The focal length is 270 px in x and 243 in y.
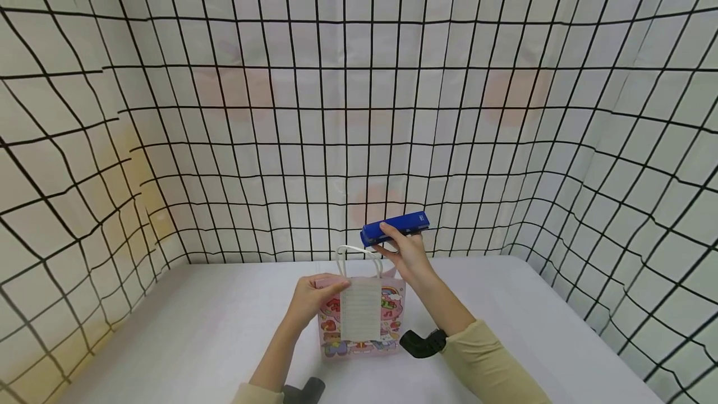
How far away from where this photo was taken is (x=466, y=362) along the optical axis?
328 millimetres

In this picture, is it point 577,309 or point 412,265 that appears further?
point 577,309

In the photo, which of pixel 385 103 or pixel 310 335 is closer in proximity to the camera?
pixel 310 335

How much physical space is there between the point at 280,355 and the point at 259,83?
1.812 feet

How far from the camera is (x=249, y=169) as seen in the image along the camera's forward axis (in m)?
0.645

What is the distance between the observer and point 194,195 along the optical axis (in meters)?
0.685

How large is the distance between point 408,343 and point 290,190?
46.3 cm

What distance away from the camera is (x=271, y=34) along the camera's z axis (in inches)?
20.54

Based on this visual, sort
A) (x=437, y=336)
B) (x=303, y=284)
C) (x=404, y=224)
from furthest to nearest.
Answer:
1. (x=404, y=224)
2. (x=303, y=284)
3. (x=437, y=336)

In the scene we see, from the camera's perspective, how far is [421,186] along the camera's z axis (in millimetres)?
678

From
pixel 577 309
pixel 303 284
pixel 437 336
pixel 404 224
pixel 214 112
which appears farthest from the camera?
pixel 577 309

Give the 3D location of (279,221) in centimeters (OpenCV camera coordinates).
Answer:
(-19.7, 5.2, 72.0)

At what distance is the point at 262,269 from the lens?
0.722m

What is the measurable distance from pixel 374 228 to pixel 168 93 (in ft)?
1.721

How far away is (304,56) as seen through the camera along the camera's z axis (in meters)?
0.540

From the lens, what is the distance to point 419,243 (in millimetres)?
429

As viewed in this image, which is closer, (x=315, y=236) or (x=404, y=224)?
(x=404, y=224)

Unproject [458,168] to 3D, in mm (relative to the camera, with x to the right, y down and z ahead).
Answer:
(256, -94, 658)

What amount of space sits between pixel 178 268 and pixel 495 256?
893mm

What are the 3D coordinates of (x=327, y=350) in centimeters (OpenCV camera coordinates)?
(-4.7, 30.1, 49.7)

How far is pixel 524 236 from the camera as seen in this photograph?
0.791 metres

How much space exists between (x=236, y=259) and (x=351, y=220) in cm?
35.9

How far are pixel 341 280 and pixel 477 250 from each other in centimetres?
52.1
